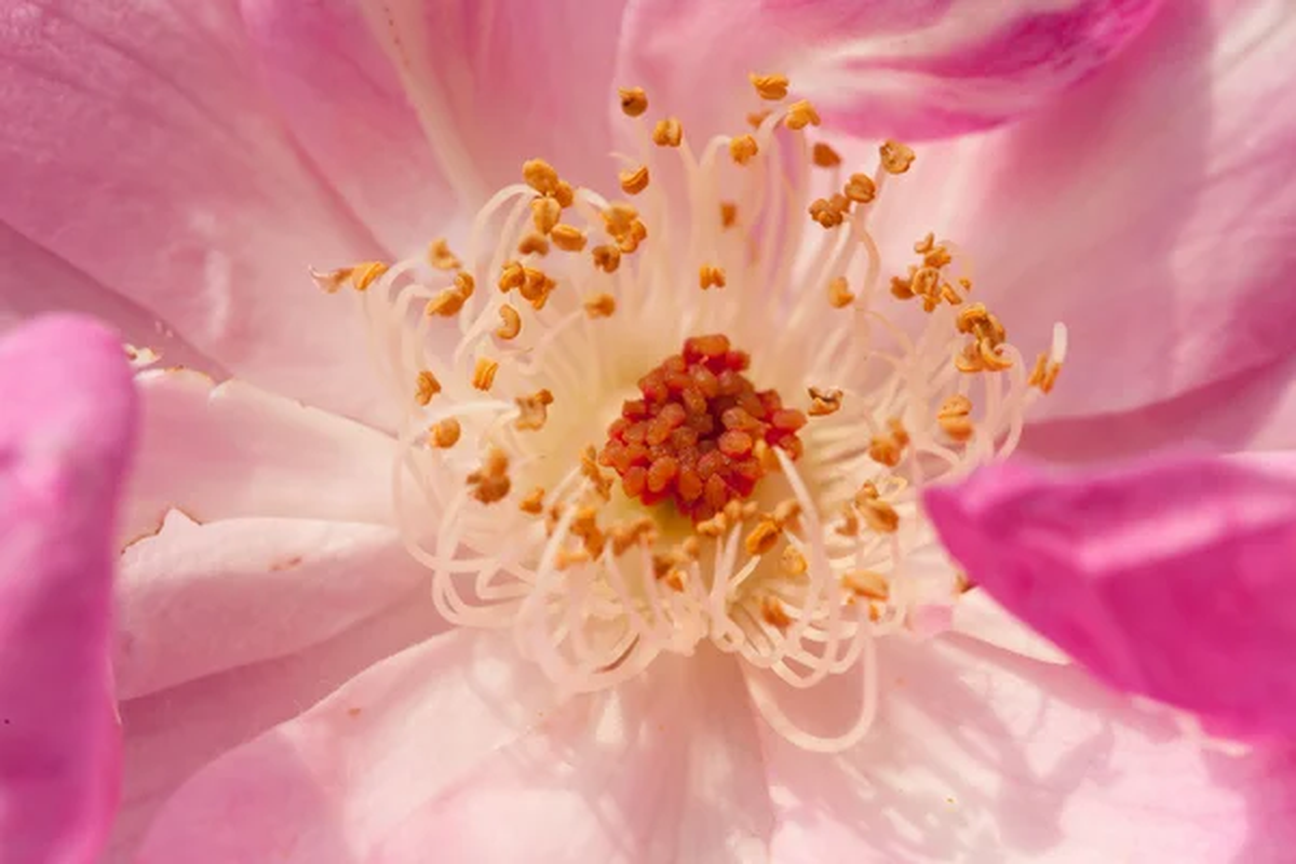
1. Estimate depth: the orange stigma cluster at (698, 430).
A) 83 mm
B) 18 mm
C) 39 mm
A)
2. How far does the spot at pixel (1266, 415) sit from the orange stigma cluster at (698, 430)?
16 mm.
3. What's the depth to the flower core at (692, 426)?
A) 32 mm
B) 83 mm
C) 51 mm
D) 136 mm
B)
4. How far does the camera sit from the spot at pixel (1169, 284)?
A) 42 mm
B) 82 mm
B)
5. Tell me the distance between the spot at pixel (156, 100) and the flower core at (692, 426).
18 mm.
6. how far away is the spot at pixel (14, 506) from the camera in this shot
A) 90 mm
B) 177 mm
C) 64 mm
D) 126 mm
C)
